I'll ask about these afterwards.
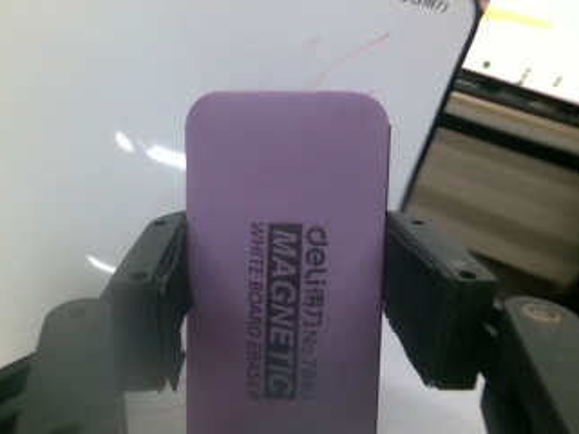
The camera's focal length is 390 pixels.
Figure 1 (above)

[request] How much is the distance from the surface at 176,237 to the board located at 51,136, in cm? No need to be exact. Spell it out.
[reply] fifteen centimetres
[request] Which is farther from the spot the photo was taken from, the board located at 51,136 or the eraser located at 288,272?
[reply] the board
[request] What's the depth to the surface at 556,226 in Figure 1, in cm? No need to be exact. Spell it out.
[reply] one hundred thirty-nine centimetres
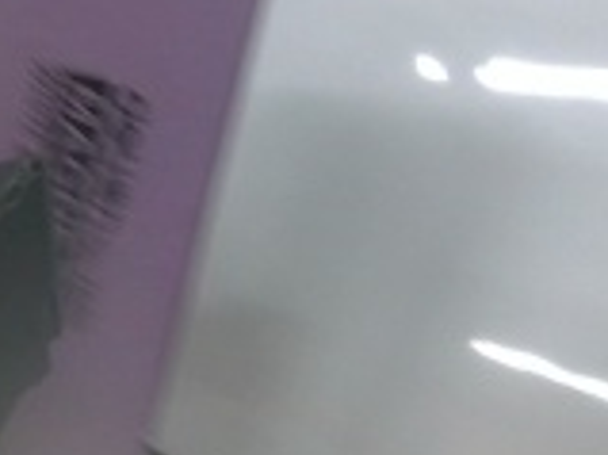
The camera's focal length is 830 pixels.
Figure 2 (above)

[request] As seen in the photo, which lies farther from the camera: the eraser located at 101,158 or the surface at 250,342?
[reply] the surface at 250,342
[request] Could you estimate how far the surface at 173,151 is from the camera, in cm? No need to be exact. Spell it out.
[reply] fourteen centimetres
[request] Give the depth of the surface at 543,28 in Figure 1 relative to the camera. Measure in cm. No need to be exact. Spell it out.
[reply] one hundred thirty-five centimetres
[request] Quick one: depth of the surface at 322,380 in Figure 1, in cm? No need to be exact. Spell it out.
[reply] nine centimetres
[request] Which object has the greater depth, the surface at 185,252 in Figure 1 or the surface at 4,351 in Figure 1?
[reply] the surface at 4,351 in Figure 1
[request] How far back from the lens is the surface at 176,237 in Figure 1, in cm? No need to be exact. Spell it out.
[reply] nine centimetres
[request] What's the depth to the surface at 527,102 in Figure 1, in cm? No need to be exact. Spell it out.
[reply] one hundred forty-three centimetres
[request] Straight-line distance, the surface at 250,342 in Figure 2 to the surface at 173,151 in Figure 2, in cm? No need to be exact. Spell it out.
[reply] nine centimetres
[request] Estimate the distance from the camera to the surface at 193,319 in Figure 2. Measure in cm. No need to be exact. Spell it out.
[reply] twenty-four centimetres
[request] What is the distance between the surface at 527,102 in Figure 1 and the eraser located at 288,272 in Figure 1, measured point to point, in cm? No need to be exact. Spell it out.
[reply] one hundred sixty-two centimetres
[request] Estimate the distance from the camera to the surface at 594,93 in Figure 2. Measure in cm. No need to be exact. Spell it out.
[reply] seventeen centimetres
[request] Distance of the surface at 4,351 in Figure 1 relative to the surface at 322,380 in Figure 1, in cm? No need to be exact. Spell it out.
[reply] sixteen centimetres
